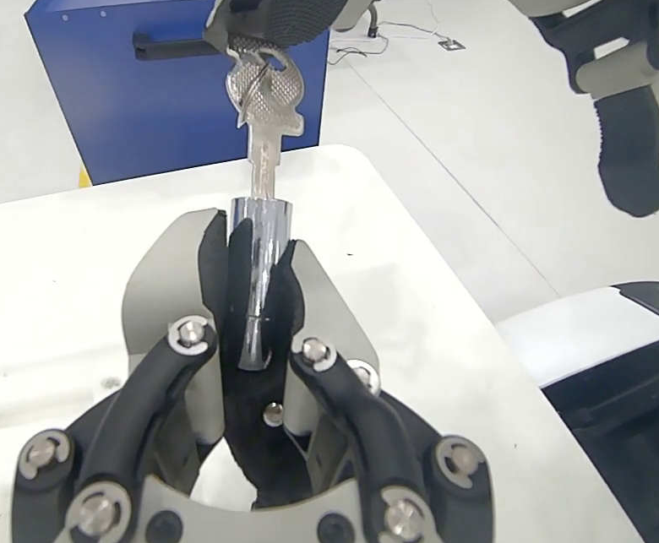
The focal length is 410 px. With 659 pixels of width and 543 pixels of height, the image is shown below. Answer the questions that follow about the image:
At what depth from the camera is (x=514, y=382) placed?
1.403ft

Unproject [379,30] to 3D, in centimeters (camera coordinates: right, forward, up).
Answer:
(32.6, 254.0, 152.1)

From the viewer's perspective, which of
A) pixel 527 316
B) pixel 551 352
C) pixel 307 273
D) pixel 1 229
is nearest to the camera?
pixel 307 273

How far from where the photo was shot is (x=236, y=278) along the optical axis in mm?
111

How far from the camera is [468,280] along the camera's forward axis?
1.357 metres

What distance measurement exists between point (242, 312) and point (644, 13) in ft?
0.460

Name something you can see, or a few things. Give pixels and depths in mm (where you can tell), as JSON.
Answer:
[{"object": "blue cabinet", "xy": [158, 46], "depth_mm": 486}, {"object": "split ring", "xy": [251, 95]}]

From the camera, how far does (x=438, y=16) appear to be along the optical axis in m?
2.763

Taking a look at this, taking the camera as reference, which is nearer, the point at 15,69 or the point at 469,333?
the point at 469,333

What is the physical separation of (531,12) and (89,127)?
0.623m

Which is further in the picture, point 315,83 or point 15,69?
point 15,69

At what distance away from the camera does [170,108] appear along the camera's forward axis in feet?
1.864

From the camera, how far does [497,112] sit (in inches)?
79.89

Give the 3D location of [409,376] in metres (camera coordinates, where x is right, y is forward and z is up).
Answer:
(0.076, 0.419, -0.102)

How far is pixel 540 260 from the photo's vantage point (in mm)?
1449

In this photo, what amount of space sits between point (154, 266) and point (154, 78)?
55.4cm

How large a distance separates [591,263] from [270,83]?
5.271 feet

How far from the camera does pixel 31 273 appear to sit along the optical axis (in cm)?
43.8
